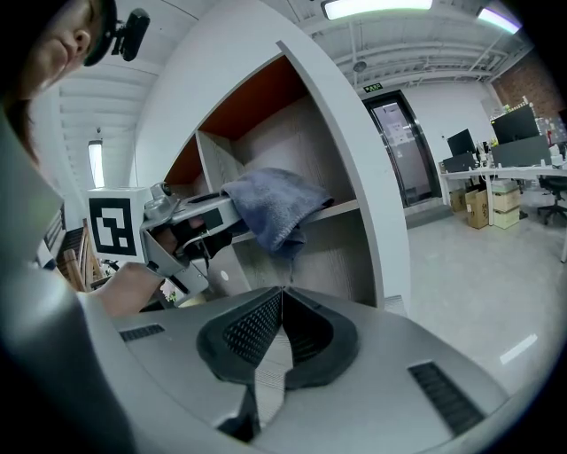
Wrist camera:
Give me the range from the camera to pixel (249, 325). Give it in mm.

67

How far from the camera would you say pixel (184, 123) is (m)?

0.453

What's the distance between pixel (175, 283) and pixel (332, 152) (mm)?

350

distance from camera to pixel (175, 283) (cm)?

13.2

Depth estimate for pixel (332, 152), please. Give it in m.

0.258

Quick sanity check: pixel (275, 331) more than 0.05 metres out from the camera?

Yes

